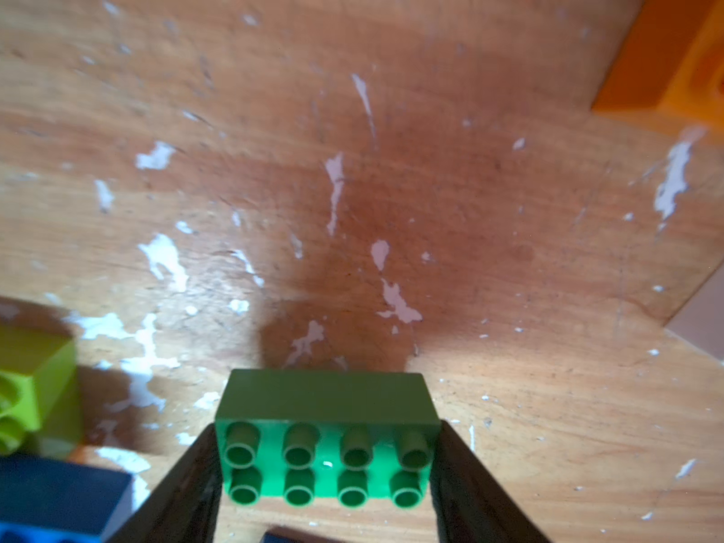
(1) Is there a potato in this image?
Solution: No
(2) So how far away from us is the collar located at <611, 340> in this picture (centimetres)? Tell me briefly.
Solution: I can't tell, because I don't see any collar.
